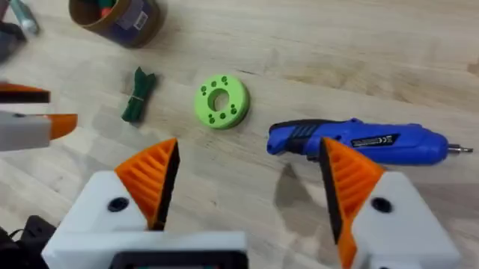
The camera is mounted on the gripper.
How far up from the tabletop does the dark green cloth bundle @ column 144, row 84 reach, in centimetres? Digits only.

2.8

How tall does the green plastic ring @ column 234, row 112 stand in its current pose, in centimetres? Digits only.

2.2

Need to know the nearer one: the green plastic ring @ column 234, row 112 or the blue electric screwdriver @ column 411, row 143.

blue electric screwdriver

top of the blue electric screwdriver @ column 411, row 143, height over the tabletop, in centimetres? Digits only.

4.4

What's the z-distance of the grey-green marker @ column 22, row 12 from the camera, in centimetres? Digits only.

70.0

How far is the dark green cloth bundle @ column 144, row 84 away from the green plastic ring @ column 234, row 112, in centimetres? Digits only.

19.1

